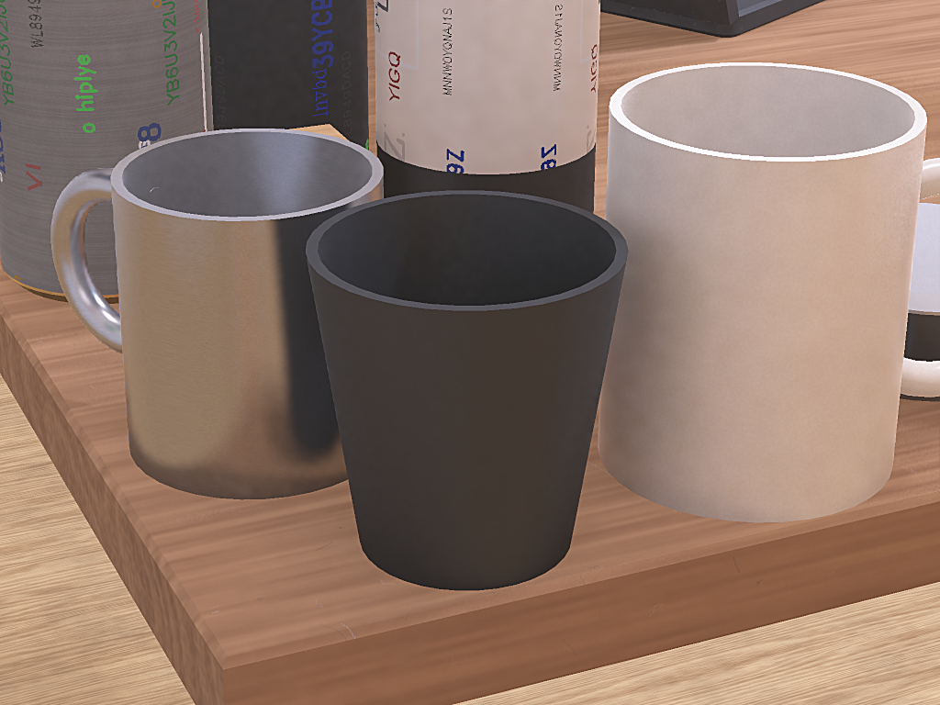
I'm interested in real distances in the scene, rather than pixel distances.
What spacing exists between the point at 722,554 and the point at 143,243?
17.4 centimetres

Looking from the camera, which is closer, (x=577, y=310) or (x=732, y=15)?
(x=577, y=310)

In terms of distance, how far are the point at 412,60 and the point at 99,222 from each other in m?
0.115

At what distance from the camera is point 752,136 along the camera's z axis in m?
0.613

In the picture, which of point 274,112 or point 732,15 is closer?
point 274,112

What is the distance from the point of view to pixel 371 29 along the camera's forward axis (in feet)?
3.282

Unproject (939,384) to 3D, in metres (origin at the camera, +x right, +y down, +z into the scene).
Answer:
(0.131, 0.009, 0.595)

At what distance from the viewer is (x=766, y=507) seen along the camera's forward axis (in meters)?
0.571

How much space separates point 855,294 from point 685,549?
80 millimetres

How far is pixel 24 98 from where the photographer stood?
67.6cm

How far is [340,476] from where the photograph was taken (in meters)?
0.592

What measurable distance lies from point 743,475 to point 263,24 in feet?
0.953

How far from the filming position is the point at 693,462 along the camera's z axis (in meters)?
0.571

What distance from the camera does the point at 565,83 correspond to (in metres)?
0.701

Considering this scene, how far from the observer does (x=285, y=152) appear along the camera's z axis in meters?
0.616

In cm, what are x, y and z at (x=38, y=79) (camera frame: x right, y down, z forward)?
(-13.6, -8.6, 67.1)

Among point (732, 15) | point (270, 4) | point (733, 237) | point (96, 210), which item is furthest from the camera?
point (732, 15)
